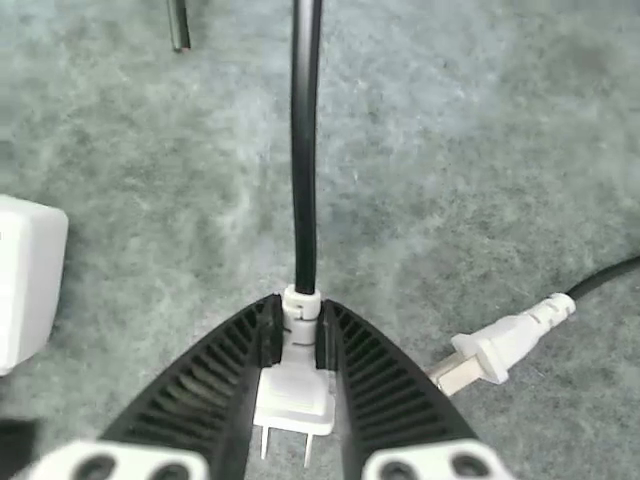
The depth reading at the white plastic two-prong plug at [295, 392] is 13 cm.
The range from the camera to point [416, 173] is 15 cm.
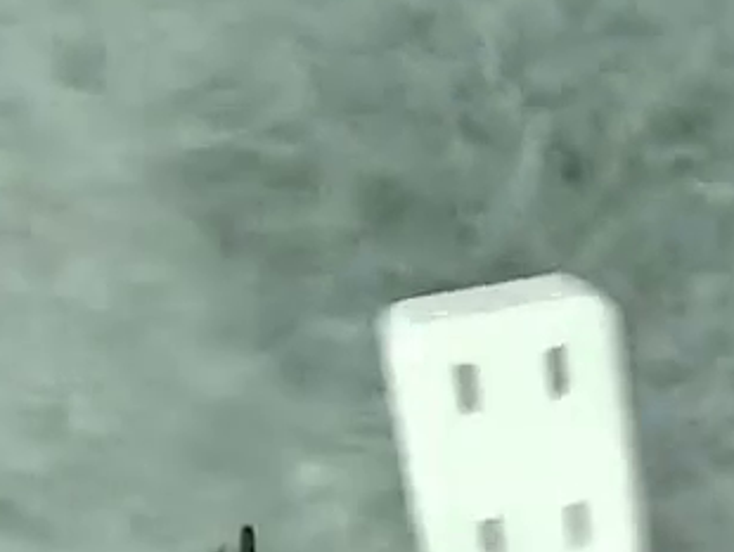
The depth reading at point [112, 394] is 14 cm.
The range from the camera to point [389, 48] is 13 cm.
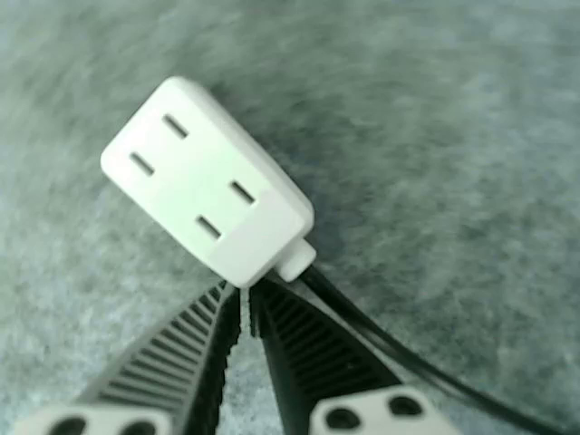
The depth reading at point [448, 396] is 12 cm.
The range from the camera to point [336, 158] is 10 cm.
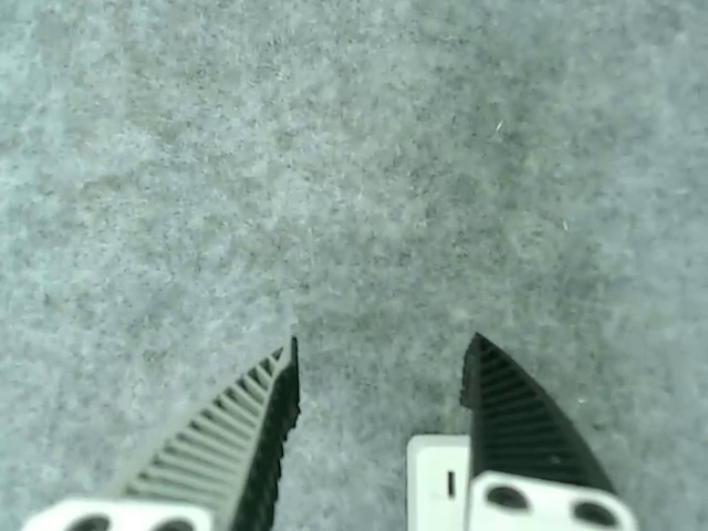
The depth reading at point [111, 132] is 16 cm.
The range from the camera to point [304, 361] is 16 cm.
